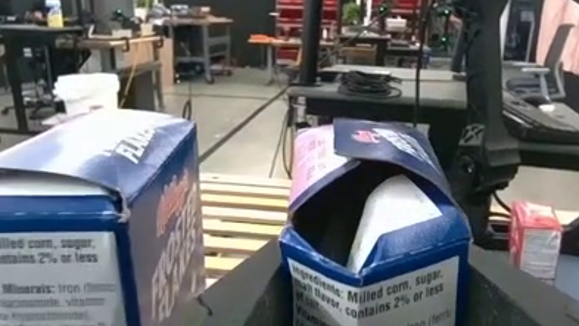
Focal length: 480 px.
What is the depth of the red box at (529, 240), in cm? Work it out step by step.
Actual size ≈ 4.9 cm
Opposite edges: (511, 239), (559, 244)
Apparent size = sqrt((559 - 511)^2 + (244 - 239)^2) = 48 px
Depth = focal length * actual size / apparent size = 480 * 4.9 / 48 = 49.0 cm
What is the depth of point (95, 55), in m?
4.49
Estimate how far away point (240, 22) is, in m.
5.87
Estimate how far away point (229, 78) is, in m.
6.24
